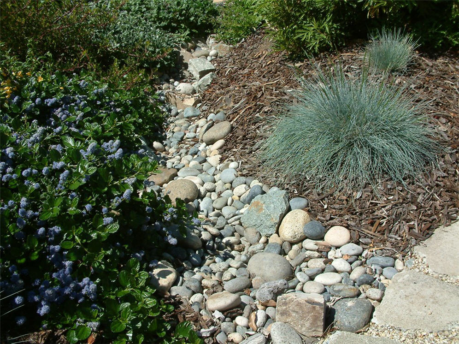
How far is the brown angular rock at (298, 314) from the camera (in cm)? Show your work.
Opposite edges: (275, 314), (325, 314)
Physical size ≈ 30.8 cm
Size in the image = 325 - 275 = 50 px
Focal length ≈ 430 px
Depth = focal length · physical size / size in the image = 430 · 30.8 / 50 = 264.9 cm
